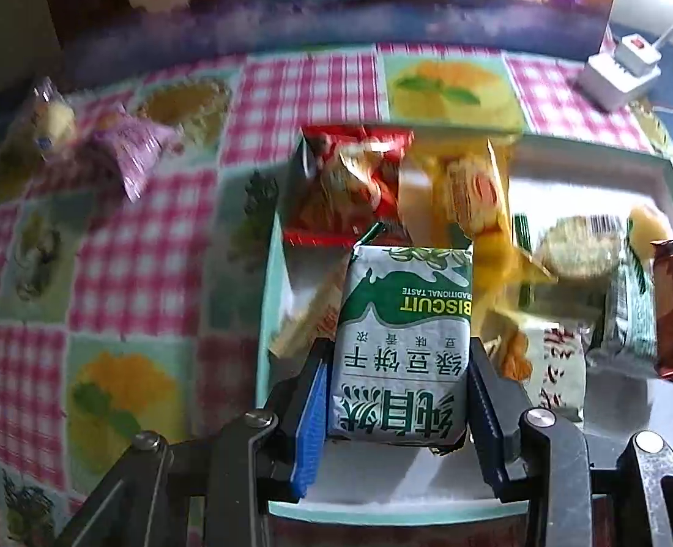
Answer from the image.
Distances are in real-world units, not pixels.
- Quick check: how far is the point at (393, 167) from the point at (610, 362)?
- Close to 7.0 in.
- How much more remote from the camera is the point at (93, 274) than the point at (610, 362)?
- The point at (93, 274) is 2.9 in farther back.
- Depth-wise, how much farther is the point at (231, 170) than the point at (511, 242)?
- The gap is 3.4 in.
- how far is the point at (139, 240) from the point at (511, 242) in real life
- Close to 9.8 in.
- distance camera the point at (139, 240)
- 9.9 in from the camera.
